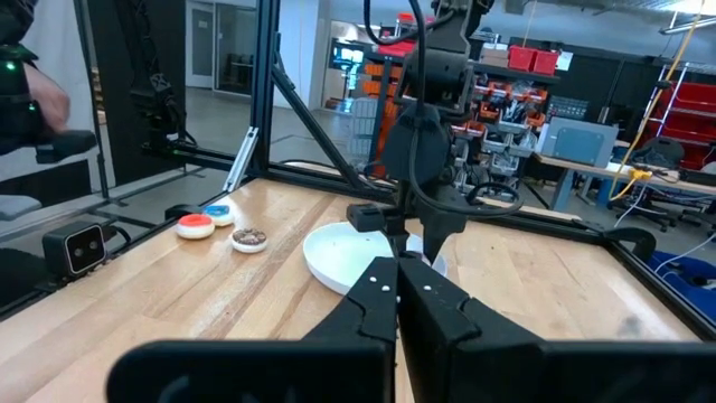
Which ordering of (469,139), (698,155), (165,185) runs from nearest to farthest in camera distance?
(469,139), (165,185), (698,155)

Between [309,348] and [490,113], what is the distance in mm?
2276

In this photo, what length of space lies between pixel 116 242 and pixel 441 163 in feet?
1.383

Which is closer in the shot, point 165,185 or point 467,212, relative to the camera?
point 467,212

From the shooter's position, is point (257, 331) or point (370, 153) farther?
point (370, 153)

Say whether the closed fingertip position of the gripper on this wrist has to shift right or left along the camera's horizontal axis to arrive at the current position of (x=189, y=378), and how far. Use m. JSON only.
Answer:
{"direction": "left", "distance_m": 0.028}

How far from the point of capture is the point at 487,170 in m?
2.182

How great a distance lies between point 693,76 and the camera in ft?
11.437

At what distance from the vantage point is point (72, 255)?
0.368 meters

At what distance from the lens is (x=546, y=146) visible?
2158 millimetres

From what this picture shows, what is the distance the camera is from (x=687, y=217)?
11.455 feet

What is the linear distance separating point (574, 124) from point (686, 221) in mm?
2529

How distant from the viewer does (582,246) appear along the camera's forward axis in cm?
69.9

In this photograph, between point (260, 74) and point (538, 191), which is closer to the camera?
point (260, 74)

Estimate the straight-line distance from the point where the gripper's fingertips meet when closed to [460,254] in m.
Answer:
0.508

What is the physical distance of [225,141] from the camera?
9.812 ft

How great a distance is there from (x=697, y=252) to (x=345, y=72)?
3988 millimetres

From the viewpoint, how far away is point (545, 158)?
6.902 ft

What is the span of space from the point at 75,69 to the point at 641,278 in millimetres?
2522

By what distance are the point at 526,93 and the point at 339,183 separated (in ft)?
5.511

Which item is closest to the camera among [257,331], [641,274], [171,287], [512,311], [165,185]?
[257,331]

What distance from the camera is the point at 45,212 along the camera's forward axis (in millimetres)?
1936

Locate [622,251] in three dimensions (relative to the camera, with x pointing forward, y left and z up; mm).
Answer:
(668, -489, -90)

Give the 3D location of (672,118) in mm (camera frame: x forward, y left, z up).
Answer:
(3447, -3011, 812)

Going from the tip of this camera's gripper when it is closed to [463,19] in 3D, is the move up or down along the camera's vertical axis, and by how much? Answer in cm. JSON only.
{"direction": "up", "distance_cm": 23.5}

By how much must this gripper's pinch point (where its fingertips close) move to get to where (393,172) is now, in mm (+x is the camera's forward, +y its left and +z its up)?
(264, -24, 49)

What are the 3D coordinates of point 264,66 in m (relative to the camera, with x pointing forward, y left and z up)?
(0.684, 0.179, 0.257)
